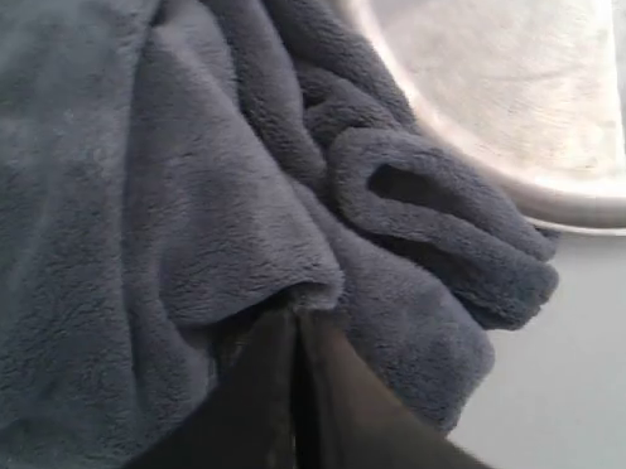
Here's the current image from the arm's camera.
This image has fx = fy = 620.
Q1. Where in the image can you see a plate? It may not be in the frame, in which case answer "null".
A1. (495, 56)

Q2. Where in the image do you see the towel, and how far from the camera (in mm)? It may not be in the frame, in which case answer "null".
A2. (80, 194), 189 mm

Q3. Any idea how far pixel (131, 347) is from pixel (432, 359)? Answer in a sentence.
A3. That's roughly 106 mm.

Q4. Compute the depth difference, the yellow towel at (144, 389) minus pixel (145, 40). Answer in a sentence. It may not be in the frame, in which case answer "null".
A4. null

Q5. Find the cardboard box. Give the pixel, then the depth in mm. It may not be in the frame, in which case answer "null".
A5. null

